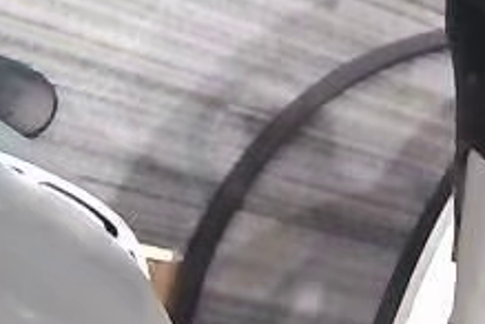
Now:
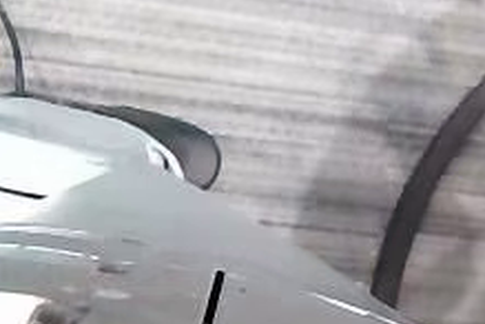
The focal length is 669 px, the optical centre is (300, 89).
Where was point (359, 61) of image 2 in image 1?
[213, 40]
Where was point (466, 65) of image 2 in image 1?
[310, 63]
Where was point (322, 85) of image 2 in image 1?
[172, 56]
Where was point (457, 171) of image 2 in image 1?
[284, 158]
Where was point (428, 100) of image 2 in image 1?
[270, 89]
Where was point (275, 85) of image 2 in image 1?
[126, 47]
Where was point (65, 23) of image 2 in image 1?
out of view
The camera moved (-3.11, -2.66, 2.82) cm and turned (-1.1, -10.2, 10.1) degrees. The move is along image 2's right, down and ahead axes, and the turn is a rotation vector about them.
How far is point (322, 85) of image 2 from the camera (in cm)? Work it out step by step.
Same point in image 1: (172, 56)
Lens distortion: small
Without the rotation = (172, 56) rotated by (1.1, 10.2, -10.1) degrees = (287, 56)
Disparity in x = 287 - 322 = -35 px
Pixels from centre = 287 - 300 = -13 px
Depth = (focal length * move right - pixels from centre * move ahead) / disparity = (669 * (-3.11) - (-13) * 2.82) / (-35) = (-2080.59 - (-36.66)) / (-35) = -2043.93 / (-35) = 58.4 cm
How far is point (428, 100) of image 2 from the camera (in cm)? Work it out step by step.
Same point in image 1: (270, 89)
Lens distortion: small
Without the rotation = (270, 89) rotated by (1.1, 10.2, -10.1) degrees = (388, 71)
Disparity in x = 388 - 428 = -40 px
Pixels from centre = 388 - 300 = 88 px
Depth = (focal length * move right - pixels from centre * move ahead) / disparity = (669 * (-3.11) - 88 * 2.82) / (-40) = (-2080.59 - 248.16) / (-40) = -2328.75 / (-40) = 58.2 cm
